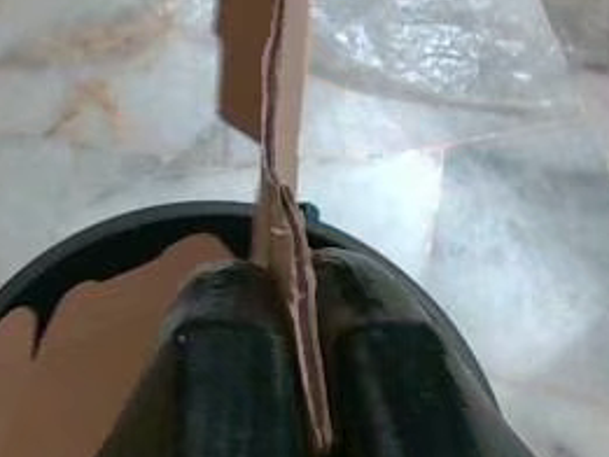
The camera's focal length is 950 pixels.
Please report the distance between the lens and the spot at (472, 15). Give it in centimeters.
91.1cm
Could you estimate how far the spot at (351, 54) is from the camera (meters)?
0.878m
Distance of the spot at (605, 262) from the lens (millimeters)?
839mm
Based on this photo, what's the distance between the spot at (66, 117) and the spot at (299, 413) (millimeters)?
793mm
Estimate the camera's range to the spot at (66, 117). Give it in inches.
32.4in
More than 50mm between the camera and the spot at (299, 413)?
yes
